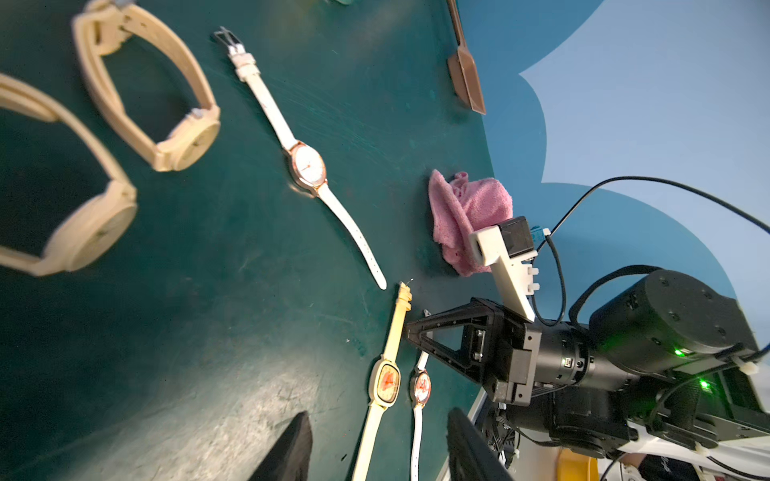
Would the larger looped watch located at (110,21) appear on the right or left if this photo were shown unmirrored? Left.
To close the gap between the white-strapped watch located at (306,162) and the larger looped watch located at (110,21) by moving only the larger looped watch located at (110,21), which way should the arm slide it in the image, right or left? Right.
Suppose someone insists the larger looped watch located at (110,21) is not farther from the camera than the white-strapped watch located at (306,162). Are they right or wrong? Right.
